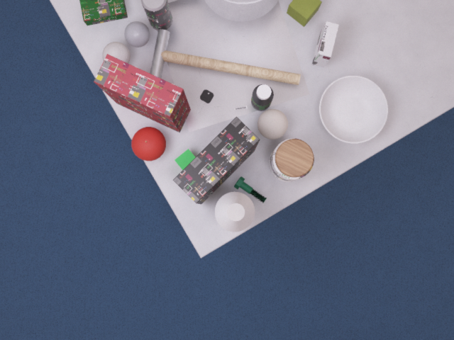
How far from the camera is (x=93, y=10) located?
121.7 centimetres

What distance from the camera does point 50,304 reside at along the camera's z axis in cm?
189.9

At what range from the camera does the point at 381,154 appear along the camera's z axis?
6.352ft

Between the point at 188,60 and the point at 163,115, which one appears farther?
the point at 188,60

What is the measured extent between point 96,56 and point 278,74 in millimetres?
414

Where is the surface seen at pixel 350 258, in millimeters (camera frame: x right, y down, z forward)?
(429, 310, 1910)

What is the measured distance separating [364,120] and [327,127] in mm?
96

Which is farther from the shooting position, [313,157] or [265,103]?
[265,103]

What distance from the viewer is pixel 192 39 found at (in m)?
1.248

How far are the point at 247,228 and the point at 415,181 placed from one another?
946 millimetres

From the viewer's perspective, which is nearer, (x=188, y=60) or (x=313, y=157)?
(x=313, y=157)

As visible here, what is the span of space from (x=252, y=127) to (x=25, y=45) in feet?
3.688

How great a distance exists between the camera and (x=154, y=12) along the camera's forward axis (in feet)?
3.695

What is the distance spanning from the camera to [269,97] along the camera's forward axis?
1.154 m

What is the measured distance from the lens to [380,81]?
124.1 centimetres

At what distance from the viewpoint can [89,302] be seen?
6.231ft

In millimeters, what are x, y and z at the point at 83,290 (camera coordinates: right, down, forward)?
(-499, 420, 1902)
